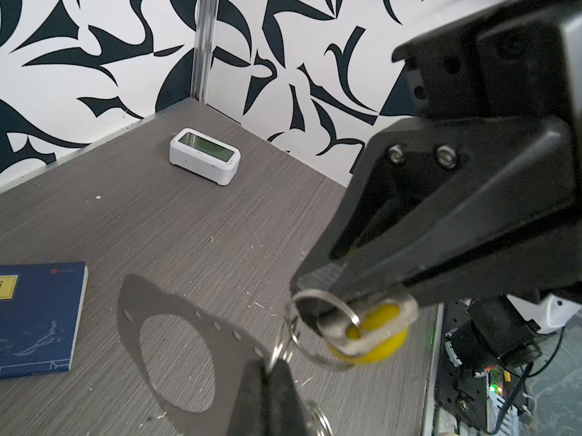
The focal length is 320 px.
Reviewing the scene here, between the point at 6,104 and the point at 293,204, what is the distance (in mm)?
523

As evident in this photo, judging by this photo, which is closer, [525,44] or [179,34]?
[525,44]

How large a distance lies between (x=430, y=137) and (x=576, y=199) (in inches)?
1.71

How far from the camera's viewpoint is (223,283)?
1.651ft

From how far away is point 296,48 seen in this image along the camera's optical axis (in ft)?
2.356

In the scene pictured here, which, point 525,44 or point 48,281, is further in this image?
point 48,281

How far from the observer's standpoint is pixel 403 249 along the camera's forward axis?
90 mm

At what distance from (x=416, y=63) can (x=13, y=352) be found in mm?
473

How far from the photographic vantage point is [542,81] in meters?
0.090

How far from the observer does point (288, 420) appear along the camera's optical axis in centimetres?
7.2

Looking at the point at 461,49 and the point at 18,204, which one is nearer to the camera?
the point at 461,49

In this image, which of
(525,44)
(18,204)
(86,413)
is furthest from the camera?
(18,204)

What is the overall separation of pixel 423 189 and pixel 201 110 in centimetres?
78.8

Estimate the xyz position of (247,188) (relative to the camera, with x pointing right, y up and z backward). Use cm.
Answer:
(-9.4, 6.0, -66.7)

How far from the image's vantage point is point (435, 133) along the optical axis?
0.118 metres

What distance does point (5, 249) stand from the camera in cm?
42.4

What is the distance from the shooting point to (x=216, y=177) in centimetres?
63.3

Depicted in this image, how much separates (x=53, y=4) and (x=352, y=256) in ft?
2.010

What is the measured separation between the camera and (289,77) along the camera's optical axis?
761 mm

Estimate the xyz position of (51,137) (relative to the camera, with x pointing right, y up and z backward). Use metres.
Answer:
(-0.448, 0.142, -0.549)

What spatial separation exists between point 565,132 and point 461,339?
0.501 m

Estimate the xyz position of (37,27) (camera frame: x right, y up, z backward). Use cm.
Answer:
(-39.1, 27.5, -44.2)

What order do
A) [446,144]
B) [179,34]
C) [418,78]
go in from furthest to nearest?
[179,34] > [418,78] > [446,144]
